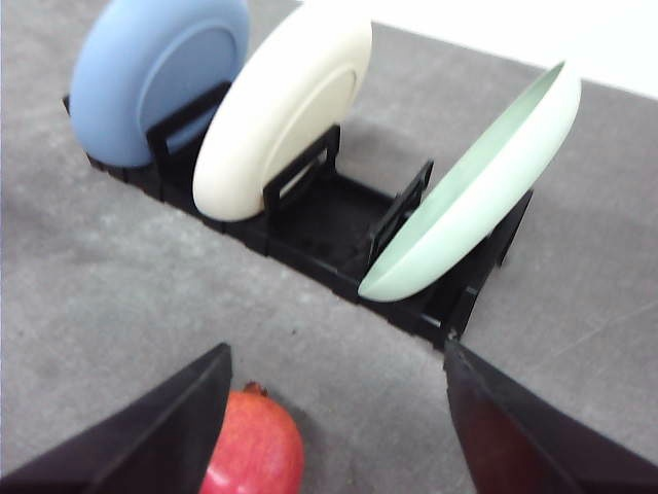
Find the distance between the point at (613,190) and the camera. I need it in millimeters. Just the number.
477
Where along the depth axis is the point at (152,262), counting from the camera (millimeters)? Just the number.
397
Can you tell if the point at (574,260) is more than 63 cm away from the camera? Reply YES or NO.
NO.
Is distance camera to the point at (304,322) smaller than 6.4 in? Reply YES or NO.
NO.
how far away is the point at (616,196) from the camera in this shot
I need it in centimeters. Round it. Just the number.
47
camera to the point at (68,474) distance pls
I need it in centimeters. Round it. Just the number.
7
